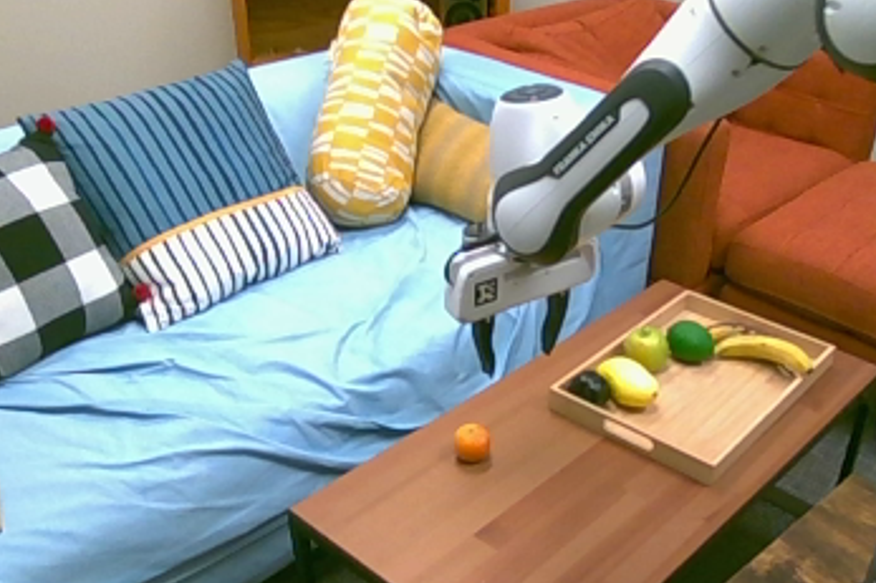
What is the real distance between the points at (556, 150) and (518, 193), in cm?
6.2
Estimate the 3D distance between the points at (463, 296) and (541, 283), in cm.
11.1
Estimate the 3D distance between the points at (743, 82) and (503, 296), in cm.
41.1
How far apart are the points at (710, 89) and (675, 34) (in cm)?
5.6
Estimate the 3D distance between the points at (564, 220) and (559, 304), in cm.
29.0
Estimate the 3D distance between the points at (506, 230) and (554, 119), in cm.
14.2
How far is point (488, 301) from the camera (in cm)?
116.7
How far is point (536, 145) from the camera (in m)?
1.06
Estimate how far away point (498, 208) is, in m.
0.99
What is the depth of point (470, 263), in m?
1.13
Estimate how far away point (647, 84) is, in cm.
85.7
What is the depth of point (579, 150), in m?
0.92
